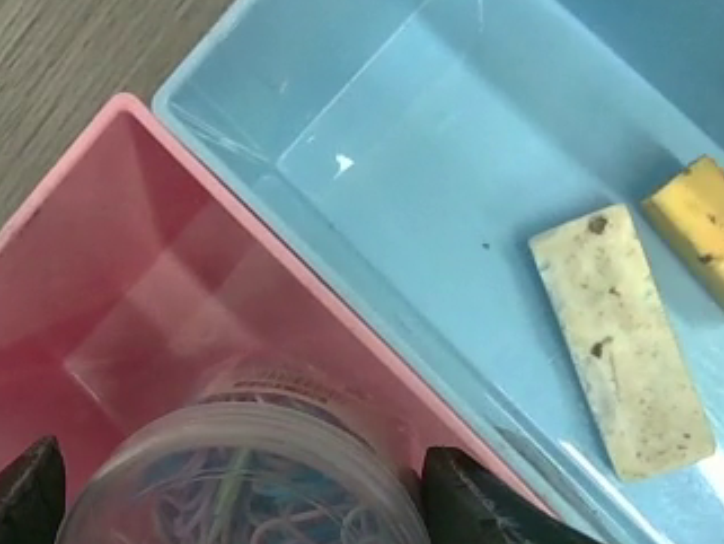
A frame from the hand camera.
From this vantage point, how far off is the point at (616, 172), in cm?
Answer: 19.4 centimeters
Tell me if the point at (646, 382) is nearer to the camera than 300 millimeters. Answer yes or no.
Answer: yes
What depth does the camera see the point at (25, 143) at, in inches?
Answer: 8.6 inches
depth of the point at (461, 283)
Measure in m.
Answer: 0.198 meters
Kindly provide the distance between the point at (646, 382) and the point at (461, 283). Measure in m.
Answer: 0.043 meters
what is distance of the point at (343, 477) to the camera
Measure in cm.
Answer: 12.9 centimeters
